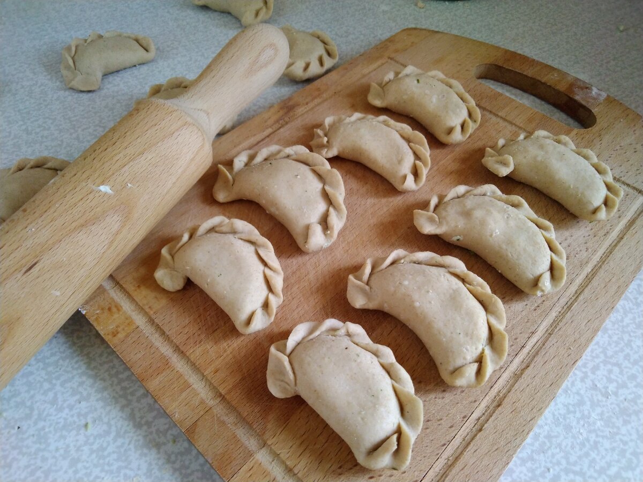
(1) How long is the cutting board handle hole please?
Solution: Approx. 9.1 cm
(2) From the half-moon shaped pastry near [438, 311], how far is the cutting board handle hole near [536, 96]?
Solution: Approx. 21.7 cm
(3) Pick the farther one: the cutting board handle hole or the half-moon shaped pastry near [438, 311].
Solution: The cutting board handle hole
